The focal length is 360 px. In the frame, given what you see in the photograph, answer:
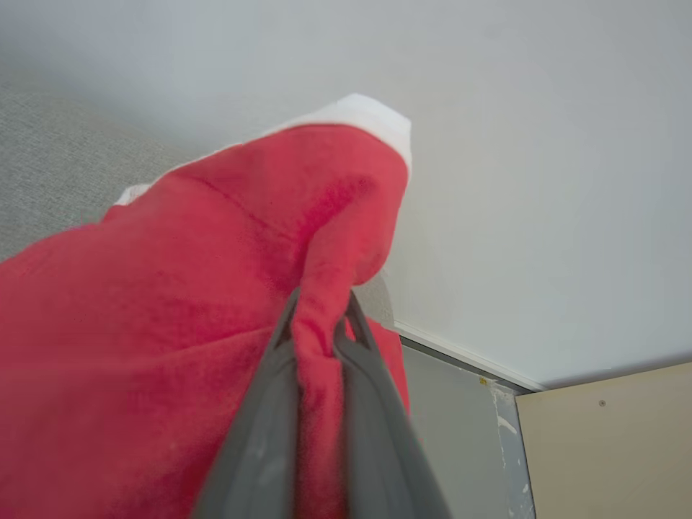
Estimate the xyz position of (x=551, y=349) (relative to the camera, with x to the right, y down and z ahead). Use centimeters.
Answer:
(43.4, 19.1, 73.4)

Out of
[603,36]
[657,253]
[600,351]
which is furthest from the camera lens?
[600,351]

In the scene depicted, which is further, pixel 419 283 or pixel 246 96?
pixel 419 283

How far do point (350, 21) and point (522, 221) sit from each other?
0.317m

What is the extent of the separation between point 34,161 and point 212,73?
0.210m

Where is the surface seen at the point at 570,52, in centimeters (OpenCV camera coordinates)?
(19.6, -18.1, 31.8)

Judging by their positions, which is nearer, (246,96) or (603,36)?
(603,36)

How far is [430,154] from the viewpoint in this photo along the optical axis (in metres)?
0.411

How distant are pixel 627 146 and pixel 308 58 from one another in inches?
13.33

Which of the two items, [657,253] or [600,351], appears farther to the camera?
[600,351]

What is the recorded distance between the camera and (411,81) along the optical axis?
353 mm

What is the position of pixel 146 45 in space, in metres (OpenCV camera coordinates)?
(-0.190, -0.204, 0.338)

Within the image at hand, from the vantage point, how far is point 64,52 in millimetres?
342

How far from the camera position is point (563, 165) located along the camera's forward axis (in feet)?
1.326

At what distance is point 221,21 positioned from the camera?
32.2cm

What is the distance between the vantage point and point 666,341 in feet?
2.231

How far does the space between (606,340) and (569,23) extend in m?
0.623

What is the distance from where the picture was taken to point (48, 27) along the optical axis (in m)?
0.325

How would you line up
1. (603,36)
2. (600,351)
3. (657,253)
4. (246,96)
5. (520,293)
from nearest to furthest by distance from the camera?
(603,36) < (246,96) < (657,253) < (520,293) < (600,351)

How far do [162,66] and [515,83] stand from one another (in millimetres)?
343

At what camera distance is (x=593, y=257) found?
0.505 meters

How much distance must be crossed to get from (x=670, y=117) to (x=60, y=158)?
0.513 meters

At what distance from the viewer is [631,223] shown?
45.1cm
